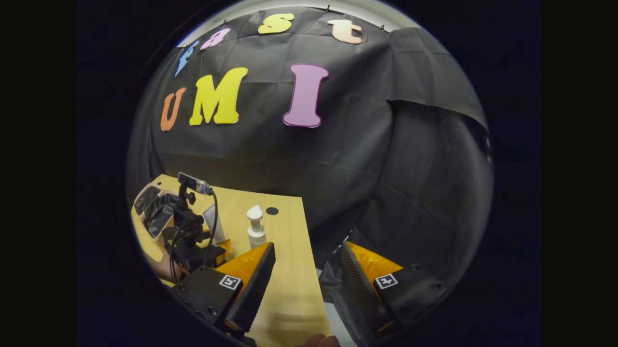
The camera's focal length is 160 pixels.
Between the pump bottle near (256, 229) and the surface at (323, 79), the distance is 73.2 centimetres.
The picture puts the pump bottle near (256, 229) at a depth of 33.6 centimetres.
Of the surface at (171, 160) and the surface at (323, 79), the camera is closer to the surface at (323, 79).
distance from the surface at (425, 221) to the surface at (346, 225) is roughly 53.4 centimetres
